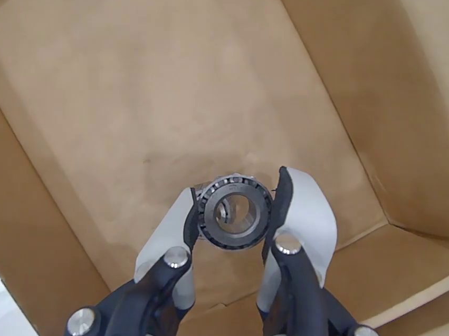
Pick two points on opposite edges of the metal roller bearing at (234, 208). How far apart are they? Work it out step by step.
Real span ≈ 3.8 cm
Opposite edges: (233, 174), (237, 249)
Span in the image = √((237 - 233)² + (249 - 174)²) = 75 px
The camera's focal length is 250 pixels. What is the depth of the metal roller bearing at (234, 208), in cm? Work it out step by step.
Distance from the camera = focal length × real span / span in the image = 250 × 3.8 / 75 = 12.7 cm
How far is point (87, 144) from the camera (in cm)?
16.9
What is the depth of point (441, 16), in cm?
8.8
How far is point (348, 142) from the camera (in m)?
0.158
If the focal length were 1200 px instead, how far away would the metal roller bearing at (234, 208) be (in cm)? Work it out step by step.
Distance from the camera = focal length × real span / span in the image = 1200 × 3.8 / 75 = 60.8 cm
